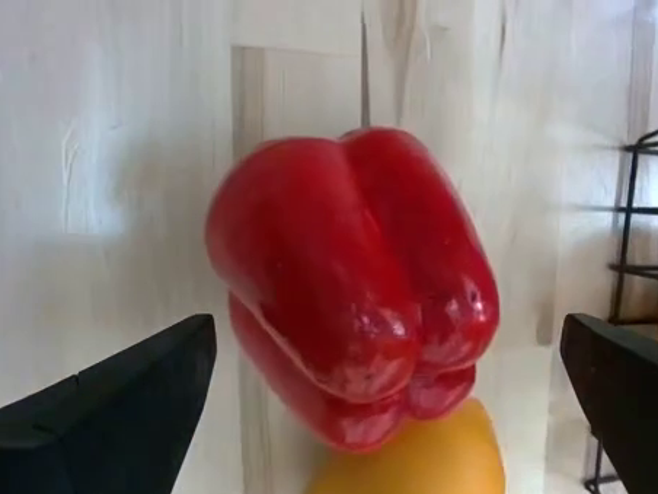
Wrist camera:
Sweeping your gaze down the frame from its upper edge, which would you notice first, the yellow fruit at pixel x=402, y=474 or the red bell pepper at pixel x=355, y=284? The red bell pepper.
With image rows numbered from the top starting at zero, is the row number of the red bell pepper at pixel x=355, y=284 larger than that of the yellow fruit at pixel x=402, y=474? No.
